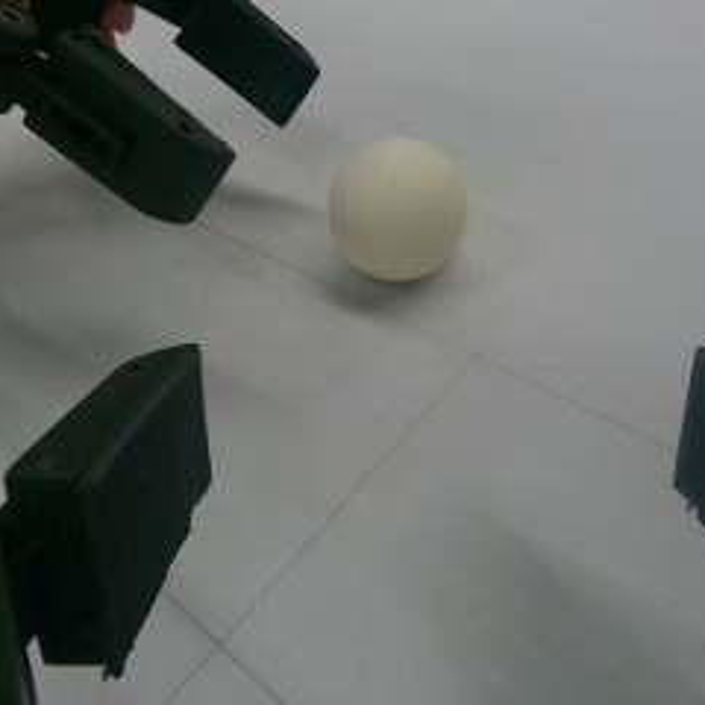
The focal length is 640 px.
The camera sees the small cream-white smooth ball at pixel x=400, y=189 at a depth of 16.8 centimeters.
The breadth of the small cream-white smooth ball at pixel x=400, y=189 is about 3.7 centimeters.
